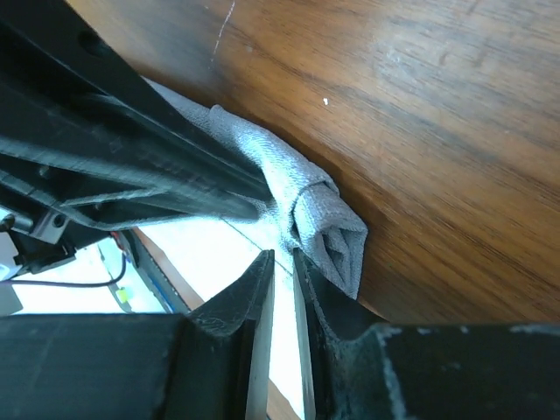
With the gripper as reference, the cloth seen at (x=318, y=223) sits to the right.
